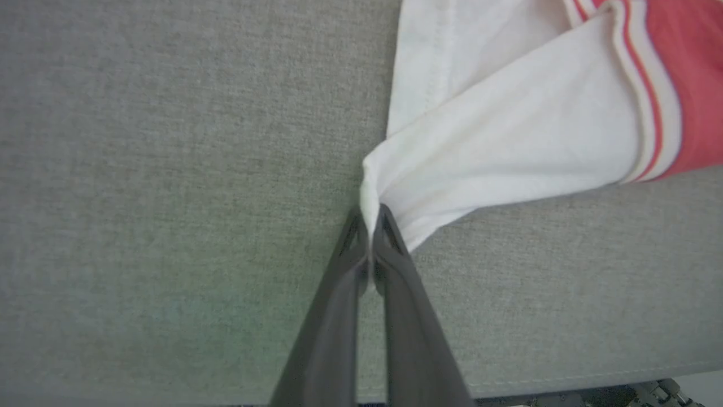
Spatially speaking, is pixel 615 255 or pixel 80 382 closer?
pixel 80 382

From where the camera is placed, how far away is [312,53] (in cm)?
9.6

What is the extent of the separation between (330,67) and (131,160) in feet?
0.236

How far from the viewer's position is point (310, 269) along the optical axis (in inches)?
3.80

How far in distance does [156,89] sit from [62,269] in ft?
0.219

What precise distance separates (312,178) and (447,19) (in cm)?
7.3

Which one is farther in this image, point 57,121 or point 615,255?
point 615,255

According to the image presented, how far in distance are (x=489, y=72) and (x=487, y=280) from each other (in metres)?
0.081

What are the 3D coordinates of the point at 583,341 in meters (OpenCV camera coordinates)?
(0.098, 0.066, 0.117)

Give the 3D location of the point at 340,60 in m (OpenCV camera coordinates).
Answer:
(-0.007, -0.047, 0.098)

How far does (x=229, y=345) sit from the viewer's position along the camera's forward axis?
95mm

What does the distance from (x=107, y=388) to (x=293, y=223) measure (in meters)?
0.088

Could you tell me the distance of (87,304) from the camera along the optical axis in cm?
8.7

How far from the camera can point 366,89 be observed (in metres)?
0.099

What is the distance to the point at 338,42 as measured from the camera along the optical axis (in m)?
0.098

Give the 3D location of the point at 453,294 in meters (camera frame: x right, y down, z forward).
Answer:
(0.036, 0.039, 0.107)

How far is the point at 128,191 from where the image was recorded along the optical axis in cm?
8.6

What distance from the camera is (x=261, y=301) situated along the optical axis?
0.313 feet

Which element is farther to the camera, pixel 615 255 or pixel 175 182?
pixel 615 255

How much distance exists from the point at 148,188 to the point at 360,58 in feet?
0.274

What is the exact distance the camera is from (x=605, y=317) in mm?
118
